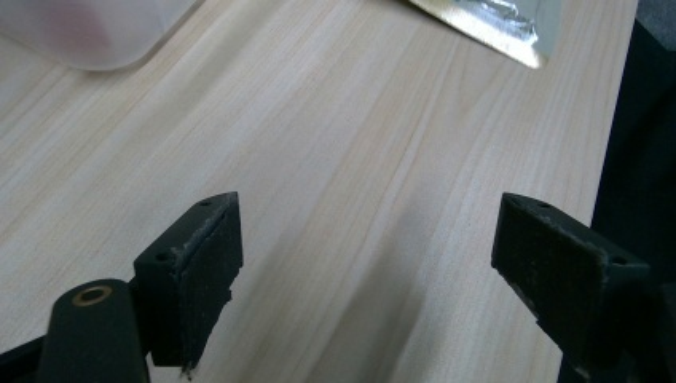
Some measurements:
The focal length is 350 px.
distance from camera to the point at 600,123? -> 17.0 cm.
Depth to the point at 18,77, please. -> 13.6 cm.
Compute the depth of the point at 389,80 in camera coordinates. -> 16.1 cm.
Judging by depth only, is the point at 230,324 nearer to the viewer than the point at 193,122? -> Yes.
